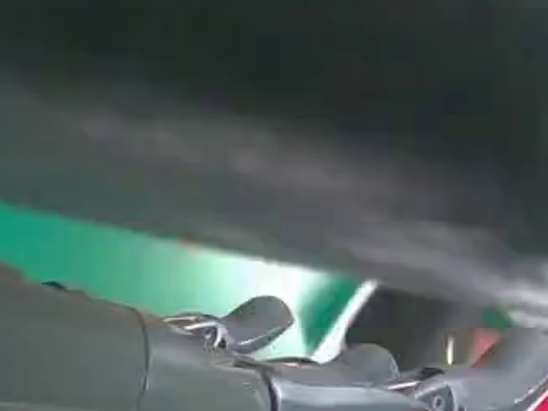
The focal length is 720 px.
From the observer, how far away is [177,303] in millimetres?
592

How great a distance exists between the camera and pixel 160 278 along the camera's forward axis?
0.562 metres

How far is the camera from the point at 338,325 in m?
0.874

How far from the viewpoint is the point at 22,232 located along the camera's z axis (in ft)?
1.444
